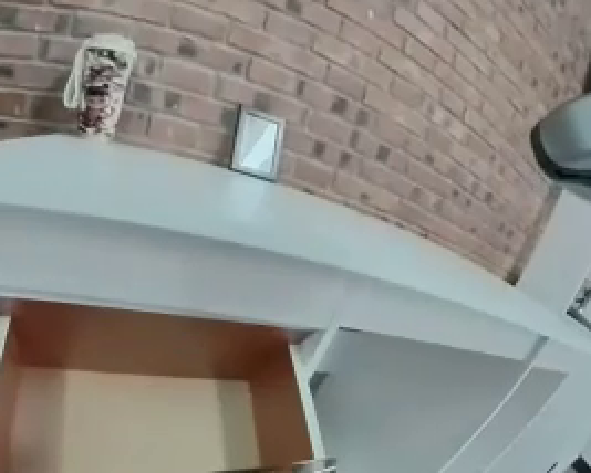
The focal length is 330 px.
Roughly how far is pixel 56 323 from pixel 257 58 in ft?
2.332

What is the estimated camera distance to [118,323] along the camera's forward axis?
253 millimetres

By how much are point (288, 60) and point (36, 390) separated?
0.812 m

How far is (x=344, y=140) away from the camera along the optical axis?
916 mm

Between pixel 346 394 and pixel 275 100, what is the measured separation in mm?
750

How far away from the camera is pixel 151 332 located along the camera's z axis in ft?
0.909

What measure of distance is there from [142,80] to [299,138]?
37.8cm

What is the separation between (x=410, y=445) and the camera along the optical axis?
0.713 metres

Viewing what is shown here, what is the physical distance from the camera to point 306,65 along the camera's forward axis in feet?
2.657

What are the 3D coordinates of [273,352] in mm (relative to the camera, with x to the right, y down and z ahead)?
(-20, 124, 354)

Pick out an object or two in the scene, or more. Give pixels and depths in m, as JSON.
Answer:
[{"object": "cup", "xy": [102, 85], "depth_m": 0.521}, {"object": "drawer", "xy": [144, 392], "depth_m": 0.309}, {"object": "white desk", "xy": [346, 261], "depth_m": 0.227}]

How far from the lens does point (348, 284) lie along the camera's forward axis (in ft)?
1.018

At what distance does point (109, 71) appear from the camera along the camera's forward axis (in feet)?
1.703

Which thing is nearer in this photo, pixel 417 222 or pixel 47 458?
pixel 47 458

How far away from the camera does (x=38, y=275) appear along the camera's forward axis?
0.627 feet

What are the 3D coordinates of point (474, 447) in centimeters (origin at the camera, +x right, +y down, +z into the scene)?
(50.9, 49.8, 77.7)

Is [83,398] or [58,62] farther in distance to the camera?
[58,62]
